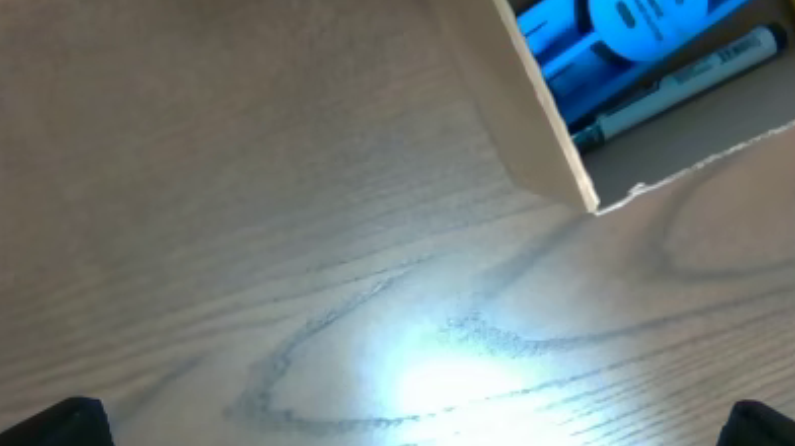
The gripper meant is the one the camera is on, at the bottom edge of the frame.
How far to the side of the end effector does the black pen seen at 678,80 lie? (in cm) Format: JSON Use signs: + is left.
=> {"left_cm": -12.4}
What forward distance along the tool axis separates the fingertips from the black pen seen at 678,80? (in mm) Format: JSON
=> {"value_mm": 225}
